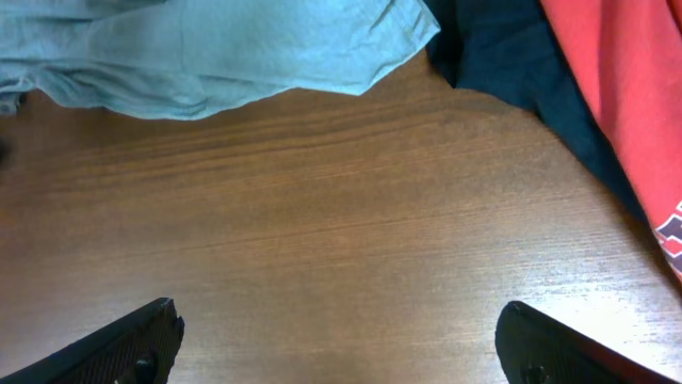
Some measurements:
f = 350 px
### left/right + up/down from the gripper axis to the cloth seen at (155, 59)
15.4 centimeters left, 5.2 centimeters up

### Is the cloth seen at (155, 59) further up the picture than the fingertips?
yes

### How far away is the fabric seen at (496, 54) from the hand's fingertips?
~22.5 centimeters

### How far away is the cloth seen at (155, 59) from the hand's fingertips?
~28.4 centimeters

